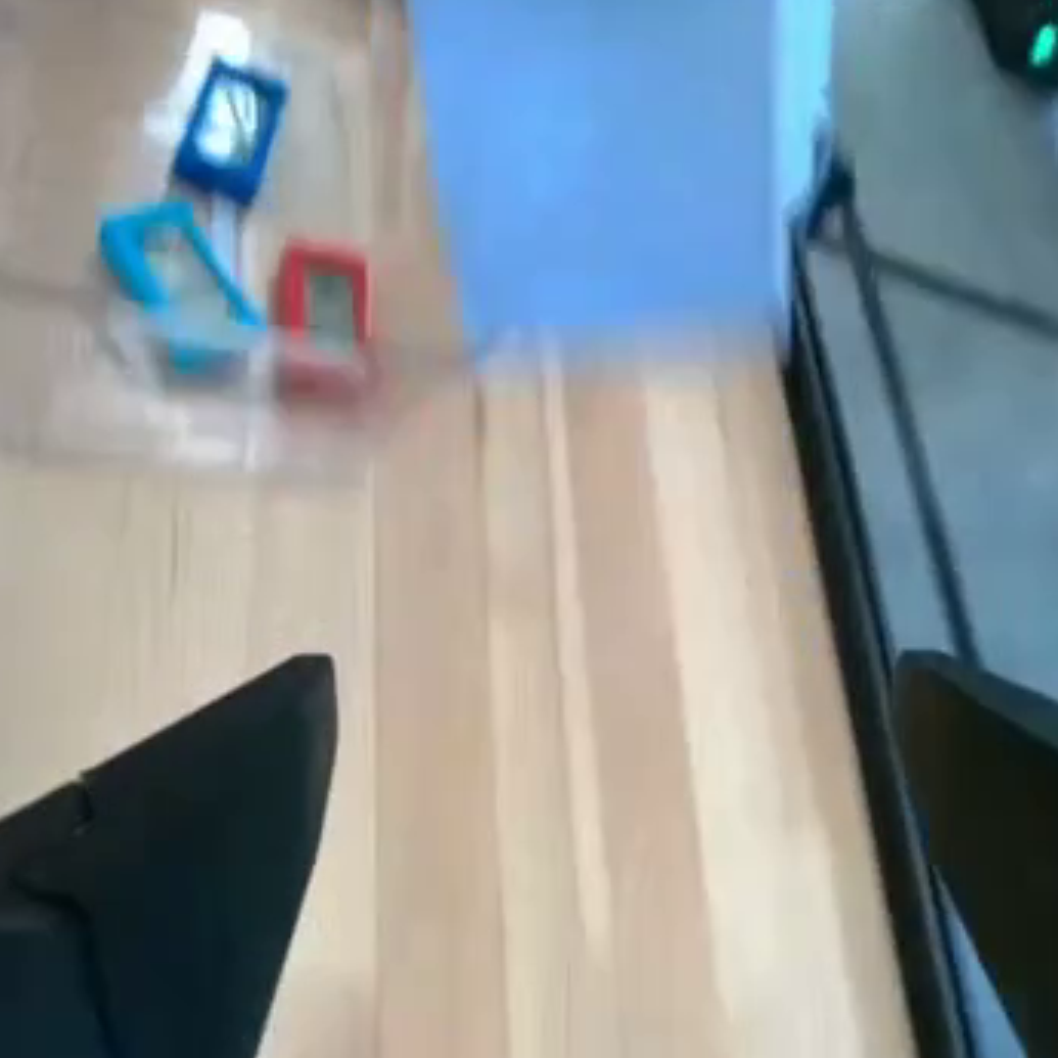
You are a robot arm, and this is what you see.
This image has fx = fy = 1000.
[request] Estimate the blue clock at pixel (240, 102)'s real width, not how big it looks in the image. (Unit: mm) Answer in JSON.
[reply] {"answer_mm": 32}
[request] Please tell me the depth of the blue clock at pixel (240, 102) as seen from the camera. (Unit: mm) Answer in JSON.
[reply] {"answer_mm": 424}
